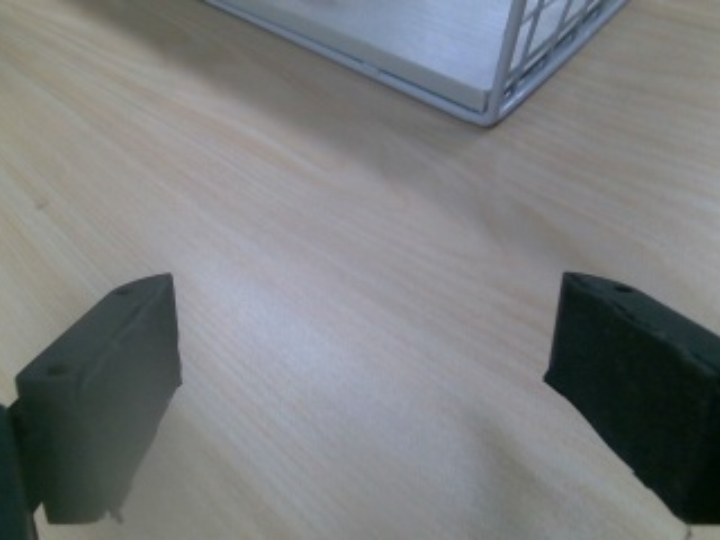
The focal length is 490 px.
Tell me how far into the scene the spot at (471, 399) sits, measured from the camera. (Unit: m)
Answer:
The spot at (471, 399) sits about 0.133m away.
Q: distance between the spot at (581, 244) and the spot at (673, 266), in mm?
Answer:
roughly 27mm
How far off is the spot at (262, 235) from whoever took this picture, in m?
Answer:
About 0.166m.
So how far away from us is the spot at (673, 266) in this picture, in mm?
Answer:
About 157mm from the camera.
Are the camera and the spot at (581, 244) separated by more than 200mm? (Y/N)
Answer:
N.
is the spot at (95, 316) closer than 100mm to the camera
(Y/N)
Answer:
Y.
